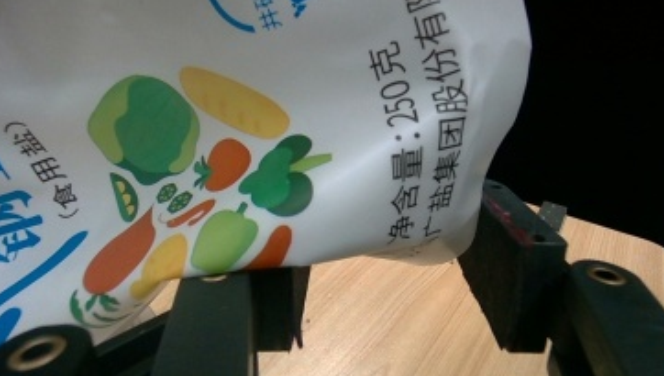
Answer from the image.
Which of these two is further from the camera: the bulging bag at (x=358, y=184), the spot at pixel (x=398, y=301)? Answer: The spot at pixel (x=398, y=301) is the farther one.
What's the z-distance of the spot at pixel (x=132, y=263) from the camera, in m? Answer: Roughly 0.07 metres.
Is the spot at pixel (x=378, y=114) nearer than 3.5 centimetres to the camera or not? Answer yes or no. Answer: no
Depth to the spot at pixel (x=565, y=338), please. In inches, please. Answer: It's roughly 3 inches from the lens.
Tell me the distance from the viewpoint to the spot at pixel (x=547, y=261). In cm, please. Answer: About 7 centimetres from the camera.
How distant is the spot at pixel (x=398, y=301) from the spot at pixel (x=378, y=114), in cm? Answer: 21 centimetres
